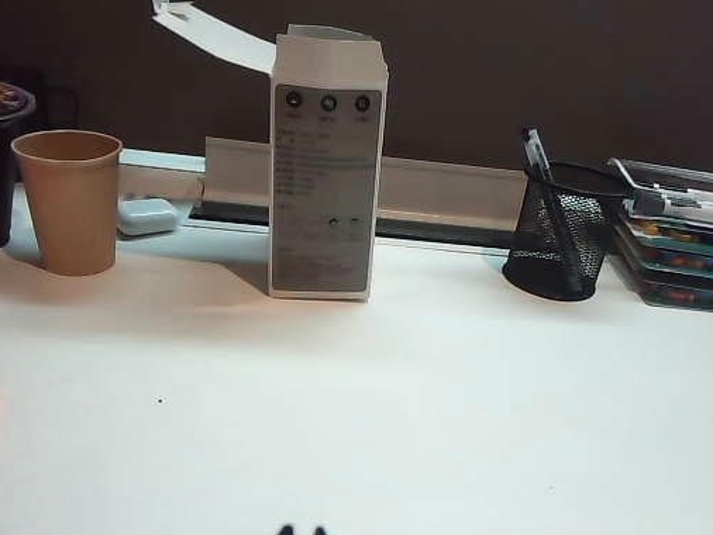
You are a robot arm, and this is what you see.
Prompt: Depth-wise, pixel column 657, row 49 or pixel column 262, row 345: which comes first?
Response: Pixel column 262, row 345

Prompt: What distance is pixel column 689, row 517 from the camera at in cm?
Response: 33.5 centimetres

Prompt: From where the camera stands, is pixel column 119, row 238 or pixel column 395, row 227 closer?
Response: Pixel column 119, row 238

Prompt: how far apart pixel column 515, row 314 and pixel column 689, row 517
Use cm.
Response: 21.3 centimetres

Prompt: How far does pixel column 598, row 475 sit from pixel column 657, row 49 in cm?
Response: 51.0 centimetres

